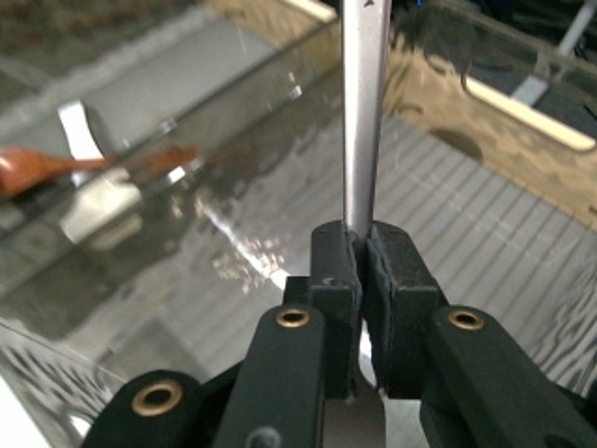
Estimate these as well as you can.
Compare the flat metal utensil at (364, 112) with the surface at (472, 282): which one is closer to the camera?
The flat metal utensil at (364, 112)
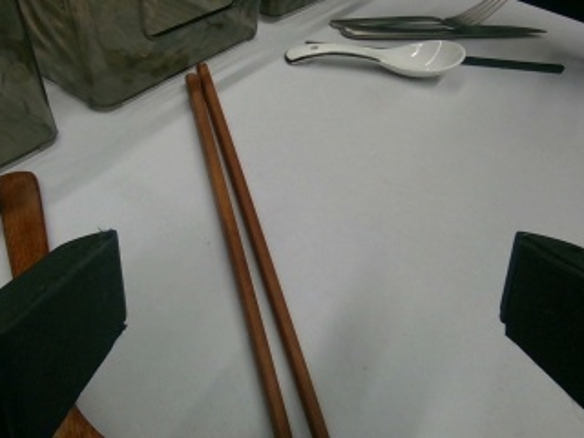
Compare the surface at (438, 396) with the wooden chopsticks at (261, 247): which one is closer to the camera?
The surface at (438, 396)
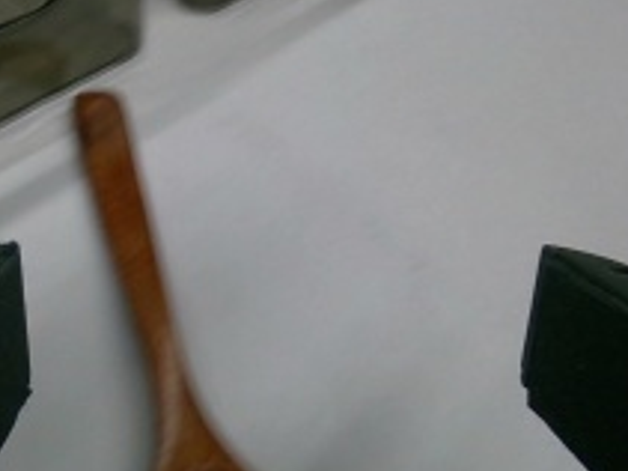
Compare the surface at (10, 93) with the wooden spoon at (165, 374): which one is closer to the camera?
The wooden spoon at (165, 374)
